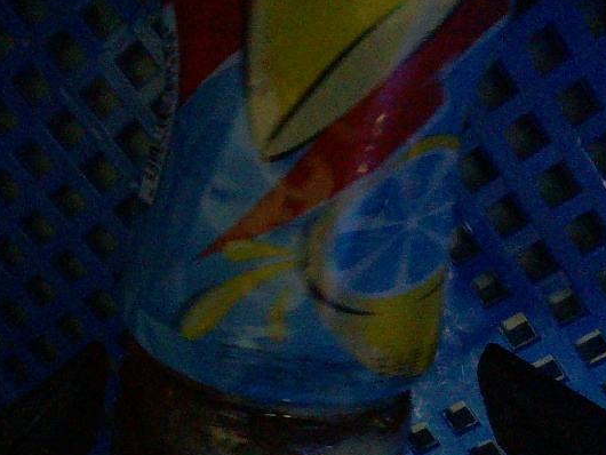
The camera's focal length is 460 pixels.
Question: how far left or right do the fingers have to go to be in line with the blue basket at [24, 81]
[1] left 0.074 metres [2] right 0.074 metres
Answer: 1

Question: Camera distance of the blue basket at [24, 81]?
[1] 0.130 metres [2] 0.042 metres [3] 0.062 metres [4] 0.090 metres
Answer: 1

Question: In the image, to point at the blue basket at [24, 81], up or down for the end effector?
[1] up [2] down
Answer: 1

